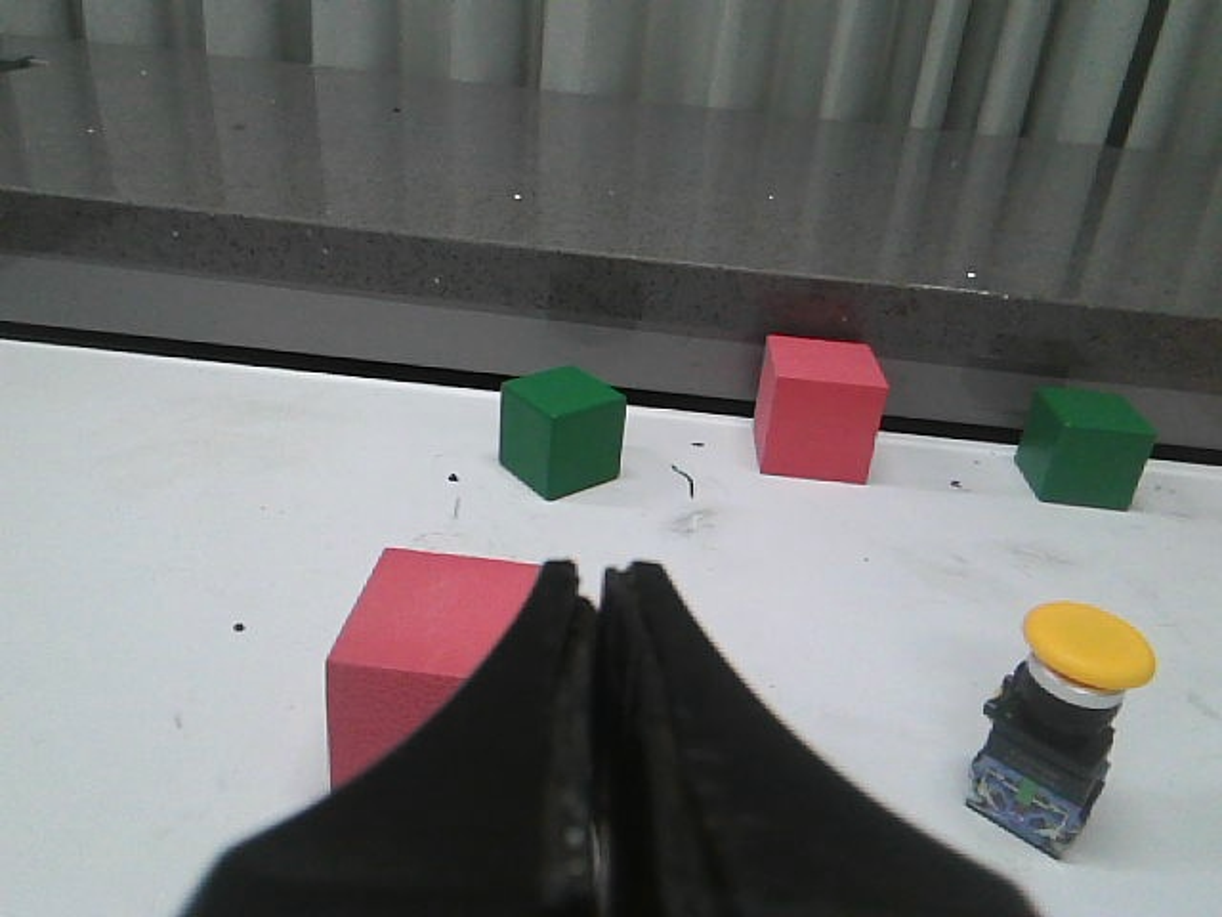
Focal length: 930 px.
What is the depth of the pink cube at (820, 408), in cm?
53.8
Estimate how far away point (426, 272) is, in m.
0.560
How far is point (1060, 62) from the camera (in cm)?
110.0
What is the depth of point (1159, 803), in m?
0.335
